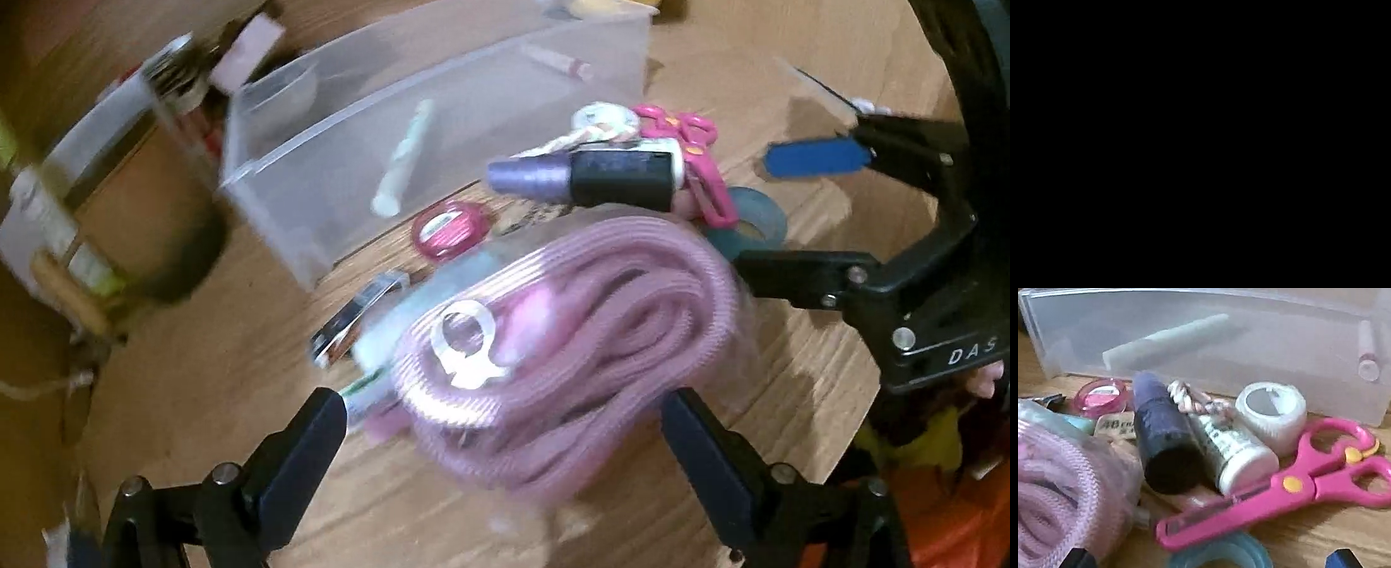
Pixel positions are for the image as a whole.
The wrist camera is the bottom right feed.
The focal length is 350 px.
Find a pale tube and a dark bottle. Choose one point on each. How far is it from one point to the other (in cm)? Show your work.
Pale tube: at (1171, 344), depth ≈ 20.4 cm
Dark bottle: at (1161, 441), depth ≈ 13.7 cm
Offset in the image plane ≈ 6.5 cm
Depth offset = 20.4 - 13.7 = 6.7 cm
Straight-line distance = √(offset in the image plane² + depth offset²) = √(6.5² + 6.7²) = 9.3 cm
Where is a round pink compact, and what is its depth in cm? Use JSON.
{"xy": [1102, 393], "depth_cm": 21.8}
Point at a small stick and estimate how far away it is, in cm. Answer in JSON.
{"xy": [1367, 344], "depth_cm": 16.0}
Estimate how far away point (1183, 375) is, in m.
0.220
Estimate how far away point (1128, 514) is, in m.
0.141
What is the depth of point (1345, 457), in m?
0.167
